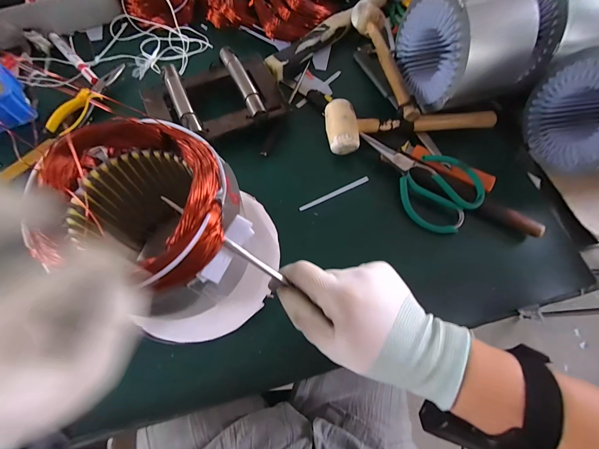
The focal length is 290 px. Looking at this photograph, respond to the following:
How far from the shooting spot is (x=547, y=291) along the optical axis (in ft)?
1.20

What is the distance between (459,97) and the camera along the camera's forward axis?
42.9 cm

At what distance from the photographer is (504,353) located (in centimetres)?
21.1

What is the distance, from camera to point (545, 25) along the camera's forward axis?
390 millimetres

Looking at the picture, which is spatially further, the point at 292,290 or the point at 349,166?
the point at 349,166

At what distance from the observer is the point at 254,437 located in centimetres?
40.1

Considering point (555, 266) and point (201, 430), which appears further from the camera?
point (201, 430)

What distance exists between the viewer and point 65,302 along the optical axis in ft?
0.38

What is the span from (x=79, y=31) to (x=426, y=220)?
26.79 inches

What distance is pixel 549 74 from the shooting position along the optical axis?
15.76 inches

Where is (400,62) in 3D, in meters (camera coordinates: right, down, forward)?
(0.164, -0.263, 0.462)

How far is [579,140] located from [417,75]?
23.1 centimetres

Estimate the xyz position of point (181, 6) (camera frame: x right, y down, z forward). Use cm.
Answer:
(-21.5, -39.8, 52.0)

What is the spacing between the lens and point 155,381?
0.32 metres

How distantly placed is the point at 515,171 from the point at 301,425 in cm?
52.4

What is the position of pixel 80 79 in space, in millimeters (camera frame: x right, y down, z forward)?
(-361, -240, 472)

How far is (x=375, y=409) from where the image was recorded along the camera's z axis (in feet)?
1.52

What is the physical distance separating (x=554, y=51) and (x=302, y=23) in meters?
0.40

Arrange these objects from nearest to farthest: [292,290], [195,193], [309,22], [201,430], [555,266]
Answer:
[195,193] < [292,290] < [555,266] < [201,430] < [309,22]

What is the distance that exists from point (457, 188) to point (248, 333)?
0.33 metres

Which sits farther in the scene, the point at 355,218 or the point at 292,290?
the point at 355,218

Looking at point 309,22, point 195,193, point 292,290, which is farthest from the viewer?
point 309,22

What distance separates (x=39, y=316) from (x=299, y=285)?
152 millimetres
